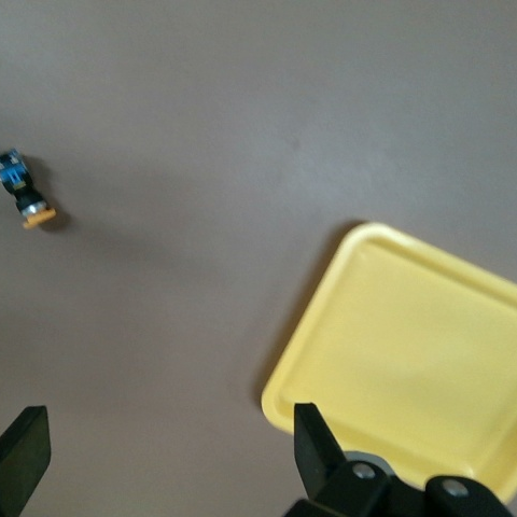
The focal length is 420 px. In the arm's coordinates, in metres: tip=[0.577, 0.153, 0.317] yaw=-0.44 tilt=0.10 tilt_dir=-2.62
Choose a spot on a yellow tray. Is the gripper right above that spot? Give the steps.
Yellow tray: at (414, 349)
Where the gripper would land: (203, 256)
Error right in the image ≈ 0.249 m
Error up in the image ≈ -0.115 m
Image right, in the arm's axes = (cos(yaw), sin(yaw)) = (cos(-0.44), sin(-0.44)) = (0.905, -0.426)
Image up, in the arm's axes = (-sin(yaw), cos(yaw)) = (0.426, 0.905)
Move = error right * image right + error up * image up = 0.249 * (0.905, -0.426) + (-0.115) * (0.426, 0.905) = (0.176, -0.210) m
Target = tip + move = (0.577, 0.153) + (0.176, -0.210) = (0.753, -0.057) m
Length of the move = sqrt(0.176^2 + (-0.210)^2) = 0.274 m
Lined up (within 0.02 m)? 0.274 >= 0.02, so no
